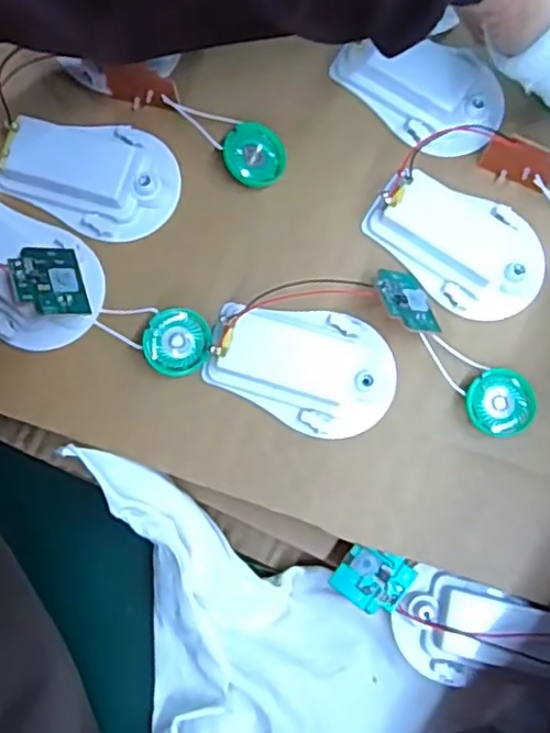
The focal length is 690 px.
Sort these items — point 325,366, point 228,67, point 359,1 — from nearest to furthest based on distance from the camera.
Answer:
point 359,1 → point 325,366 → point 228,67

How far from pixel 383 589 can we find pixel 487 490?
0.060 metres

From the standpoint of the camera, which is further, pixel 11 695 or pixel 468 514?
pixel 468 514

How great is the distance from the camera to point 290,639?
317 millimetres

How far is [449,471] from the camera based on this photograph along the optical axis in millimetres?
293

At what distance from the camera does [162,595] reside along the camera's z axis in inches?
12.49

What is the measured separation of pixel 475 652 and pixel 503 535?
0.160 ft

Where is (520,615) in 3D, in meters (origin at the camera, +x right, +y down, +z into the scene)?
(0.102, 0.103, 0.283)

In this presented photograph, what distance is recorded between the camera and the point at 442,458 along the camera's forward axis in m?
0.294

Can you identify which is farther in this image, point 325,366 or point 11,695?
point 325,366

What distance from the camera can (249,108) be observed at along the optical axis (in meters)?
0.323

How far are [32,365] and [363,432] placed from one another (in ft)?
0.479

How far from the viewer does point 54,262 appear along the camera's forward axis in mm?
293

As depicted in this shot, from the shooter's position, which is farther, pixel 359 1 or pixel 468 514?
pixel 468 514

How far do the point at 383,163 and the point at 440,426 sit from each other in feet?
0.405

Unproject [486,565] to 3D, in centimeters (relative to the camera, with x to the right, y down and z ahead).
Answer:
(8.8, 8.3, 28.5)

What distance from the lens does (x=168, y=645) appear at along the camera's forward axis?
32.3 cm

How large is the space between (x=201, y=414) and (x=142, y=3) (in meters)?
0.158

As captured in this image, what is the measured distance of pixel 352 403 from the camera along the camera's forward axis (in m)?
0.294

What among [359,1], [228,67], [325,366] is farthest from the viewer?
[228,67]

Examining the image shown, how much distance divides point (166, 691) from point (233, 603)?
0.177 feet

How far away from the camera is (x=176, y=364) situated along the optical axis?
0.298m

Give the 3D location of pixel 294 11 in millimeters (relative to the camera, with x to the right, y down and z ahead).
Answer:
(7, -124, 242)
